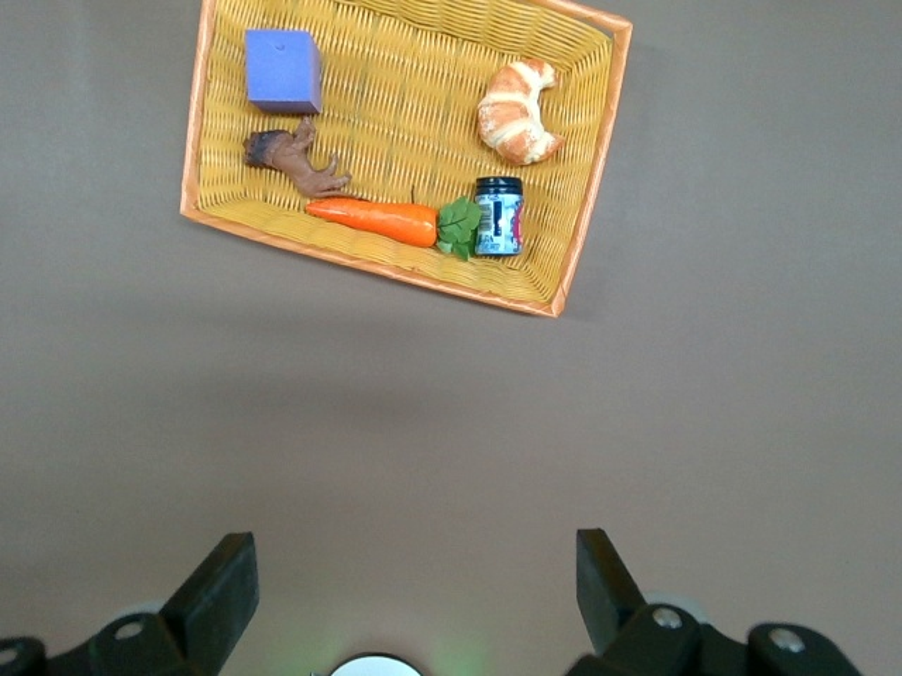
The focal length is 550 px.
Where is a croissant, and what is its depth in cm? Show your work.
Pixel: (512, 130)
Edges: (514, 62), (523, 163)
Apparent size = sqrt((523 - 514)^2 + (163 - 62)^2) = 101 px
Real size: about 9.8 cm
Distance = focal length * real size / apparent size = 550 * 9.8 / 101 = 53.4 cm
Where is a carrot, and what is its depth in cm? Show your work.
Pixel: (412, 224)
Edges: (308, 203), (435, 228)
Apparent size = sqrt((435 - 308)^2 + (228 - 203)^2) = 129 px
Real size: about 13.9 cm
Distance = focal length * real size / apparent size = 550 * 13.9 / 129 = 59.3 cm
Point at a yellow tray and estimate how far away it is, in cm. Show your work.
Pixel: (409, 64)
Edges: (193, 85), (602, 167)
Apparent size = sqrt((602 - 193)^2 + (167 - 85)^2) = 417 px
Real size: about 39.4 cm
Distance = focal length * real size / apparent size = 550 * 39.4 / 417 = 52.0 cm
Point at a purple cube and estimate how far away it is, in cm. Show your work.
Pixel: (283, 57)
Edges: (247, 71), (319, 71)
Apparent size = 319 - 247 = 72 px
Real size: about 6.6 cm
Distance = focal length * real size / apparent size = 550 * 6.6 / 72 = 50.4 cm
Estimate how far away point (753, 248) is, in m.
0.60
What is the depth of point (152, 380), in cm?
61.6
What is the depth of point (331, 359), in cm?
61.4
